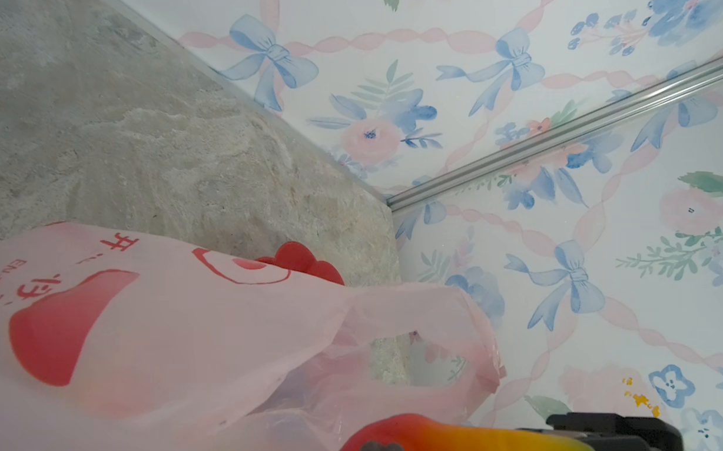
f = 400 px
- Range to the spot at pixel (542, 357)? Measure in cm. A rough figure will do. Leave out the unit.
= 76
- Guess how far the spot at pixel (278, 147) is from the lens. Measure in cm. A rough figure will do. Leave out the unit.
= 67
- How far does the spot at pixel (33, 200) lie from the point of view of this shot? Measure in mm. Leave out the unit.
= 352
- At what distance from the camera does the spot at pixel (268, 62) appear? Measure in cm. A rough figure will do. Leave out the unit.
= 62
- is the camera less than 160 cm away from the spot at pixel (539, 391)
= yes
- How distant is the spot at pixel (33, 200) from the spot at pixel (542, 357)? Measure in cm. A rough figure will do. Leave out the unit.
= 81
